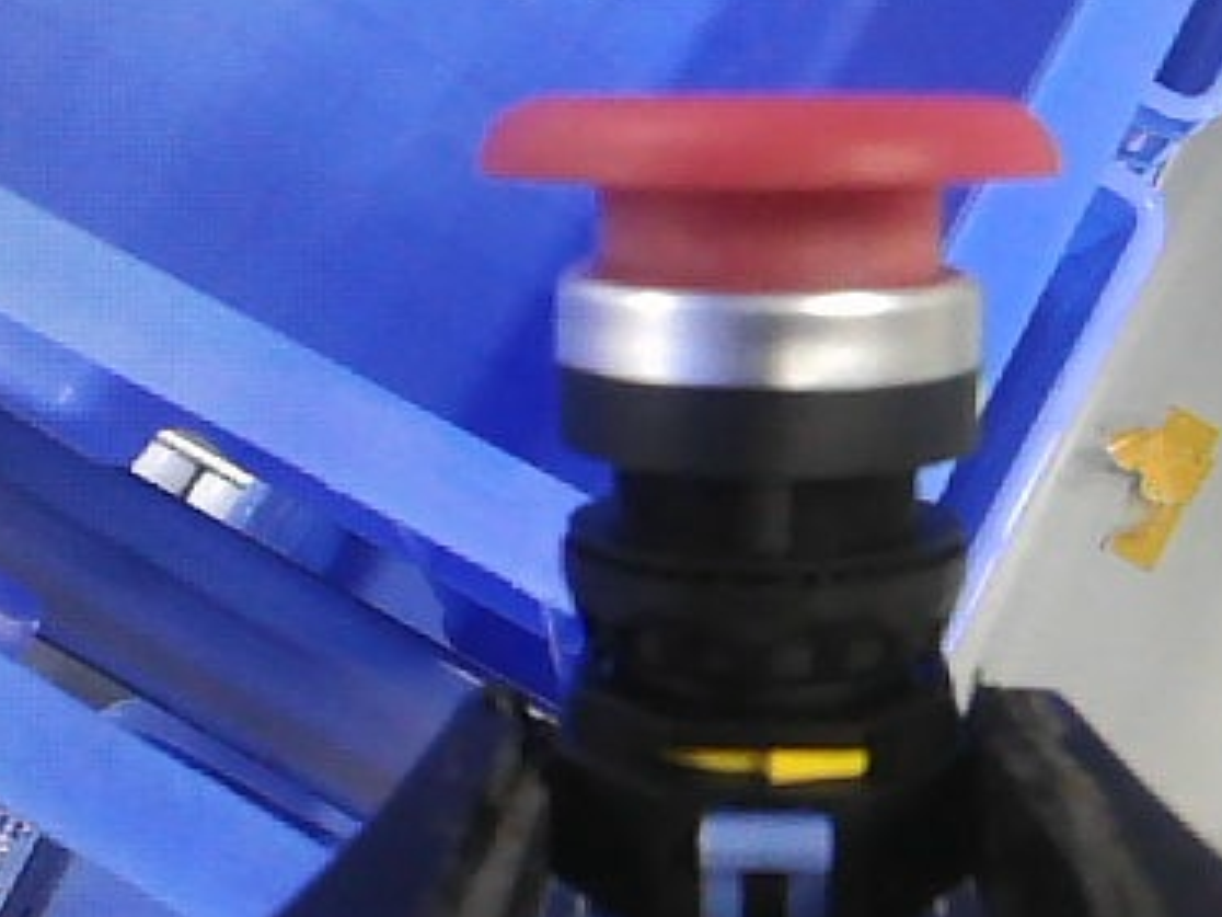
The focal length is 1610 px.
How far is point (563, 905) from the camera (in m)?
0.111
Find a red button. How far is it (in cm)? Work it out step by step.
Location: (727, 192)
Endpoints: (770, 96), (770, 290)
Size in the image = 290 - 96 = 194 px
Actual size ~ 1.1 cm
Depth = focal length * actual size / size in the image = 1610 * 1.1 / 194 = 9.1 cm
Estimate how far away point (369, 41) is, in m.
0.408
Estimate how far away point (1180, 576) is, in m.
1.193
